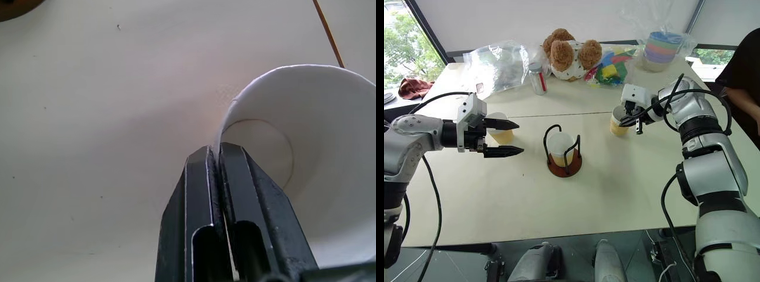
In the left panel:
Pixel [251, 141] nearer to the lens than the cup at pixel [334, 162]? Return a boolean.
False
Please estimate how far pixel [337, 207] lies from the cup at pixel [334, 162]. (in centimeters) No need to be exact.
2 centimeters
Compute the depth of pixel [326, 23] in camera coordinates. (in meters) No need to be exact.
0.19 meters
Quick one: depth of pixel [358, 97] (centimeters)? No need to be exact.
10 centimeters
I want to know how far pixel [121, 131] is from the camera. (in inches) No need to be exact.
6 inches
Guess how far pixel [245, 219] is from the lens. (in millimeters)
62 millimeters
